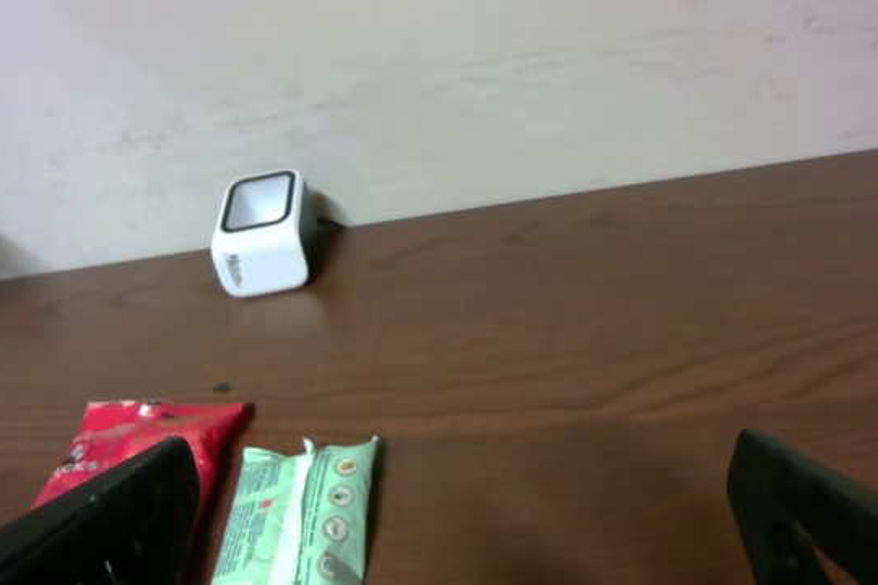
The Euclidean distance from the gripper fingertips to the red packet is thirty-three centimetres.
